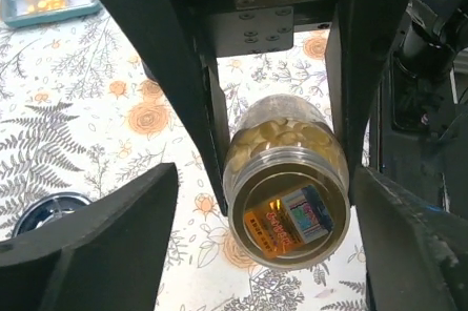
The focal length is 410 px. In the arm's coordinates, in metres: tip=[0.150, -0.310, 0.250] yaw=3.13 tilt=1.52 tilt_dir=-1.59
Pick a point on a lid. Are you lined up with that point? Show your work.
Lid: at (57, 205)
Going straight down, the gripper lands at: (265, 174)
Gap right in the picture ≈ -0.175 m
Gap up in the picture ≈ 0.084 m (measured parallel to the ground, though from here the point appears below the landing spot)
Picture right, in the arm's axes = (cos(yaw), sin(yaw)) = (cos(3.13), sin(3.13)) = (-1.000, 0.012)
Picture up, in the arm's axes = (-sin(yaw), cos(yaw)) = (-0.012, -1.000)
Move = gap right × picture right + gap up × picture up = -0.175 × (-1.000, 0.012) + 0.084 × (-0.012, -1.000) = (0.174, -0.086) m
Goal = tip + move = (0.150, -0.310) + (0.174, -0.086) = (0.324, -0.396) m
Length of the move = √(0.174² + (-0.086)²) = 0.194 m
Lined up (within 0.02 m)? 0.194 ≥ 0.02, so no
